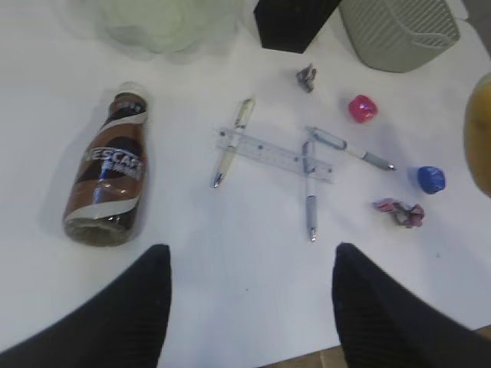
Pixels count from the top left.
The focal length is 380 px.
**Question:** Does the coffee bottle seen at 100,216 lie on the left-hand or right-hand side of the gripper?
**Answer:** left

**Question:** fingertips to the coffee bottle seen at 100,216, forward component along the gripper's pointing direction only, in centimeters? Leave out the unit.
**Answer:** 16.5

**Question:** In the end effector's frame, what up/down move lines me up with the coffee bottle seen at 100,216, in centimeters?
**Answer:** 6.8 down

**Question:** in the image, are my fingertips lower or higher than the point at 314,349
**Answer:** higher

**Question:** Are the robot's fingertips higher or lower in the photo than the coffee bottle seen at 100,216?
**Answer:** lower

